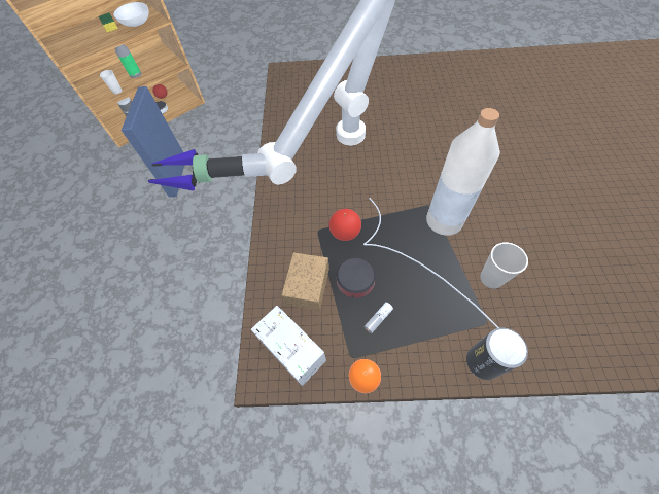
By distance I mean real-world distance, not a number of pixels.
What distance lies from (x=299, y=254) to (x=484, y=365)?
0.42 m

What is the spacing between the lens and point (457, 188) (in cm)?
68.4

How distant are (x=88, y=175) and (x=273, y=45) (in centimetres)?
147.0

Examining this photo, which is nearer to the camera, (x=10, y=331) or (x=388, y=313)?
(x=388, y=313)

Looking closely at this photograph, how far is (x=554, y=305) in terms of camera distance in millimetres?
728

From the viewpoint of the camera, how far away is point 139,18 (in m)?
1.66

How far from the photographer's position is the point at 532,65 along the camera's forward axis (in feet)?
3.71

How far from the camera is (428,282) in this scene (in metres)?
0.77

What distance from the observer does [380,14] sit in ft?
2.42

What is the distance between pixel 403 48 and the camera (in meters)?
2.32

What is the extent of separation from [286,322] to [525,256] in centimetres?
48.4

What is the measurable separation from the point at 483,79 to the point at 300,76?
0.59 m

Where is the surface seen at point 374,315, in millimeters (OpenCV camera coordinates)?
(93, 142, 717)

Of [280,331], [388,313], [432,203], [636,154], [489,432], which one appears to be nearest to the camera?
[280,331]

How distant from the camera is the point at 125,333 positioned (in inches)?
55.86

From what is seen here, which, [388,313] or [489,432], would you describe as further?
[489,432]

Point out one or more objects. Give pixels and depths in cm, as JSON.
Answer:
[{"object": "cup", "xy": [506, 260], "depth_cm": 73.3}, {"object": "can", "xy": [496, 354], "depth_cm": 56.6}, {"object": "box", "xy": [306, 281], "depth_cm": 72.2}]

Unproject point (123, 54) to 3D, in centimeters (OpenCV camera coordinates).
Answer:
(-105.8, -99.0, 177.4)
